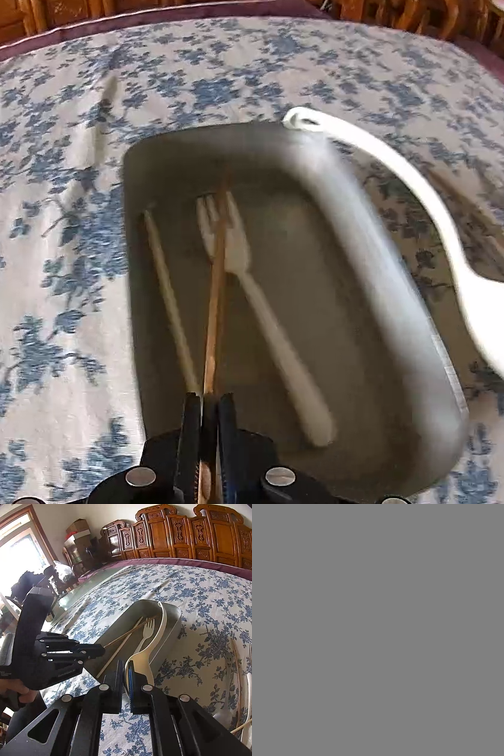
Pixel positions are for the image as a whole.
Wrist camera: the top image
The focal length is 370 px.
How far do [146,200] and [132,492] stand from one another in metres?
0.190

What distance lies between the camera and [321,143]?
220mm

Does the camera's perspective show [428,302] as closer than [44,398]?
No

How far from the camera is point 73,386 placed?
0.538 ft

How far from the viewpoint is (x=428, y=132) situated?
34.5 centimetres

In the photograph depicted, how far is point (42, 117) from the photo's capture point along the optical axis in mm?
321

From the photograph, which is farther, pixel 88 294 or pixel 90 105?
pixel 90 105

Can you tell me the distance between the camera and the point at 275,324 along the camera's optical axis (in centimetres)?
19.4

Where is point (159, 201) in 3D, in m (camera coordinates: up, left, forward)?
(0.034, 0.059, 0.233)

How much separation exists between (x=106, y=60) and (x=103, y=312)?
0.363 metres

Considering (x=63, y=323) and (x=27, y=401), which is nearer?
(x=27, y=401)

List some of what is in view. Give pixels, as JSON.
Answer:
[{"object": "brown chopstick", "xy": [214, 319]}]

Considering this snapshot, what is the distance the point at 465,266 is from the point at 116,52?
480 mm

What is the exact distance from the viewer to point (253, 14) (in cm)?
88.7

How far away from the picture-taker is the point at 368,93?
0.383 meters

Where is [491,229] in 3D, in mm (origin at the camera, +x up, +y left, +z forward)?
(28, -203, 267)

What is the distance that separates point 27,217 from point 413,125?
36.9cm

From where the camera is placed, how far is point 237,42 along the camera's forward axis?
17.70 inches
